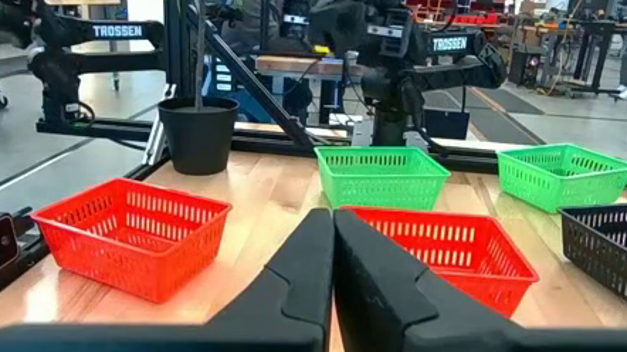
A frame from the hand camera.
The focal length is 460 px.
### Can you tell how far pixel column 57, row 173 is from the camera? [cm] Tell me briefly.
Pixel column 57, row 173 has a depth from the camera of 221.3 cm.

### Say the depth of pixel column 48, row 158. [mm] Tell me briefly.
The camera sees pixel column 48, row 158 at a depth of 2393 mm.

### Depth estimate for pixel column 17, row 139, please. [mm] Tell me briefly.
The distance from the camera to pixel column 17, row 139 is 2754 mm.

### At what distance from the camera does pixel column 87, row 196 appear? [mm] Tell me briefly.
From where the picture was taken, pixel column 87, row 196 is about 453 mm away.

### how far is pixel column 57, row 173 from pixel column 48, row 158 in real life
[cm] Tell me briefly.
The distance of pixel column 48, row 158 from pixel column 57, row 173 is about 25.0 cm.

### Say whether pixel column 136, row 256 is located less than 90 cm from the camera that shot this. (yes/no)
Yes

